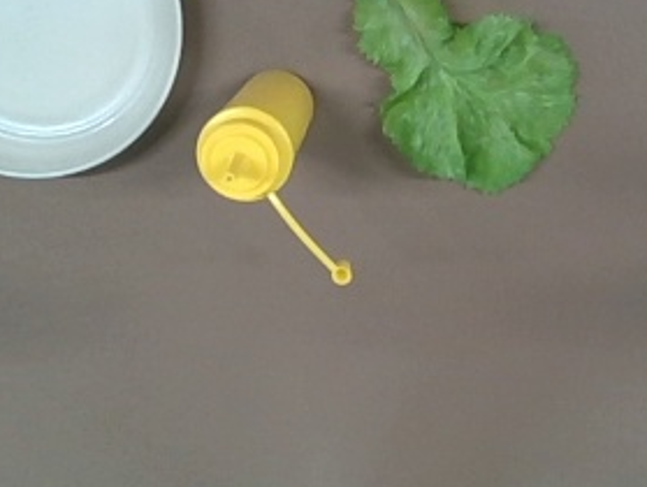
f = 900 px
**What's the depth of the lettuce @ (471, 93) in this frame?
A: 552 millimeters B: 327 millimeters**
A

**Quick sanity check: the point at (643, 96) more than 1000 millimeters out from the camera?
A: No B: Yes**
A

**Next, the distance between the point at (209, 288) and the lettuce @ (471, 93).
A: 221 millimeters B: 348 millimeters C: 547 millimeters D: 140 millimeters**
A

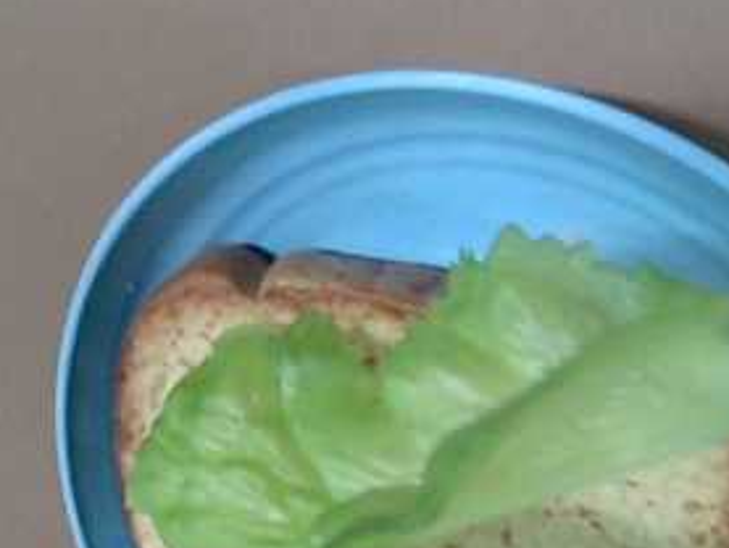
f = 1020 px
**What's the depth of the lettuce leaf @ (464, 404) in this frame?
A: 176 millimeters B: 116 millimeters**
A

**Quick sanity check: the point at (351, 359) more than 460 millimeters out from the camera?
A: Yes B: No**
B

**Next, the distance between the lettuce leaf @ (464, 404) and the point at (185, 59).
A: 103 millimeters B: 58 millimeters**
A

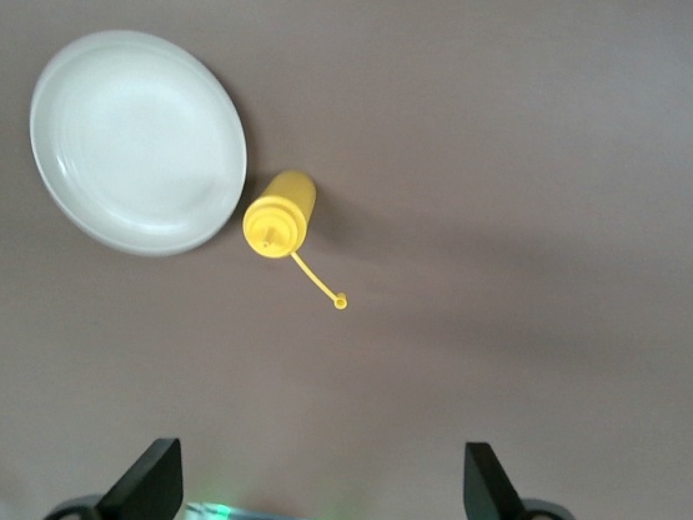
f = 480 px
**What's the depth of the point at (609, 3) in this frame?
A: 422 millimeters B: 215 millimeters**
A

**Quick sanity check: the yellow squeeze bottle @ (279, 211) more than 210 millimeters out from the camera?
A: No B: Yes**
B

**Next, the distance between the yellow squeeze bottle @ (279, 211) and the beige plate @ (136, 139).
A: 447 millimeters B: 929 millimeters C: 215 millimeters D: 1931 millimeters**
C

